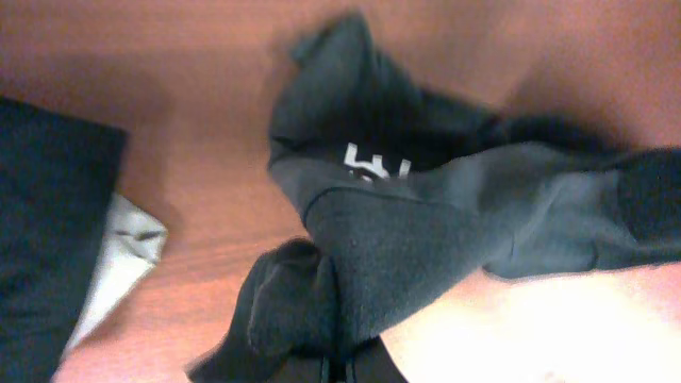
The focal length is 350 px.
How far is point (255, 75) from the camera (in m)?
0.418
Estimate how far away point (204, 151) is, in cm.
39.8
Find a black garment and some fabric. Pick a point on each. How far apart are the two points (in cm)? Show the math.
Black garment: at (60, 150), depth: about 30.8 cm
Fabric: at (135, 234), depth: about 34.8 cm
Difference in the image plane: about 9.2 cm
Depth difference = 34.8 - 30.8 = 4.0 cm
Total distance = sqrt(difference in the image plane^2 + depth difference^2) = sqrt(9.2^2 + 4.0^2) = 10.0 cm
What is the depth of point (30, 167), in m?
0.297
